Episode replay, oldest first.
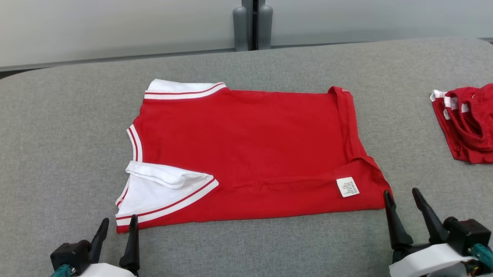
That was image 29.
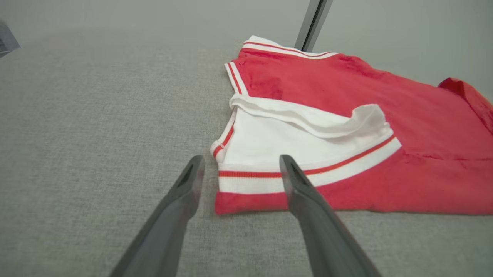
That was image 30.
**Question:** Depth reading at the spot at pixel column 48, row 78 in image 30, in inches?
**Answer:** 7.5

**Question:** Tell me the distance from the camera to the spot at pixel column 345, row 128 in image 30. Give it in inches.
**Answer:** 6.4

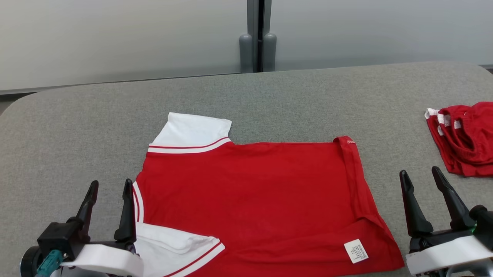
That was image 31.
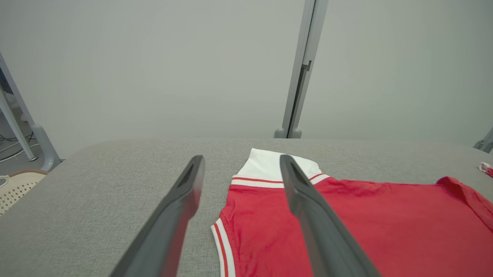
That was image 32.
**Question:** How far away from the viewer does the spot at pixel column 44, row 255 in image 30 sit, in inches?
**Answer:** 3.8

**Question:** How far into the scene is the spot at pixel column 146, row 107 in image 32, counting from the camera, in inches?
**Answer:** 27.6

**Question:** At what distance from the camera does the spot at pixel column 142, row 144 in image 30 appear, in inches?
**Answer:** 5.9

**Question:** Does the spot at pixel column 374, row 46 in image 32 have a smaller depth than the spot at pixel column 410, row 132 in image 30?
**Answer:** No.

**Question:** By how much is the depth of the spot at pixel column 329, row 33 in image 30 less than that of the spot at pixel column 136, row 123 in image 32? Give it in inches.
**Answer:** 4.1

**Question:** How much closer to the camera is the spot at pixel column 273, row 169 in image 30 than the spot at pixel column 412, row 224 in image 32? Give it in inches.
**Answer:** 4.2

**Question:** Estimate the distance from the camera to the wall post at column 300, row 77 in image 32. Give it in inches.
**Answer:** 27.7

